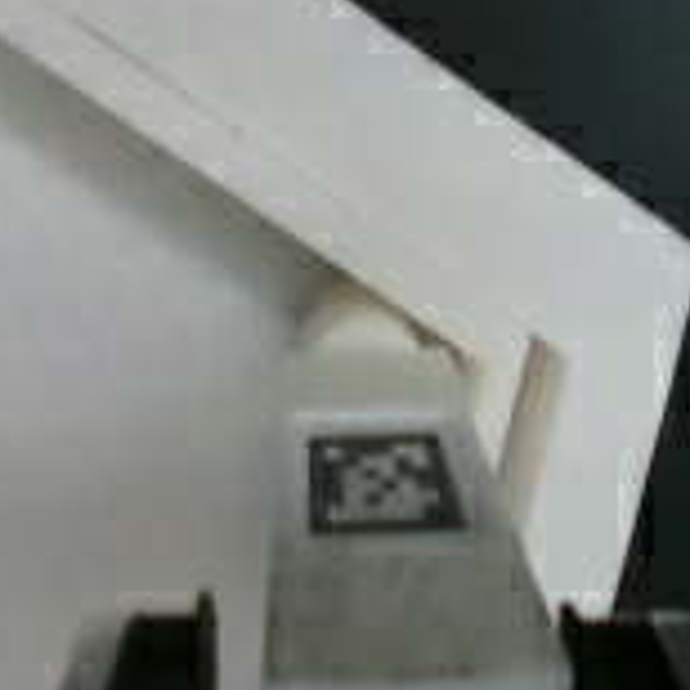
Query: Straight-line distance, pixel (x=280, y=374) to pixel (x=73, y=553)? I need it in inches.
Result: 2.2 in.
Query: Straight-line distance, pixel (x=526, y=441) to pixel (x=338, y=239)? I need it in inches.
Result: 1.8 in.
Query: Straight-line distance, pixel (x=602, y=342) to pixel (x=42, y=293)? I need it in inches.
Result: 4.8 in.
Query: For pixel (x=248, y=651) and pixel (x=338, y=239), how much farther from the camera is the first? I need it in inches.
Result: 1.5 in.
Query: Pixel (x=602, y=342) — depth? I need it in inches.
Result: 5.6 in.
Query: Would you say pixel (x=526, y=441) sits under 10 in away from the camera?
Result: Yes.
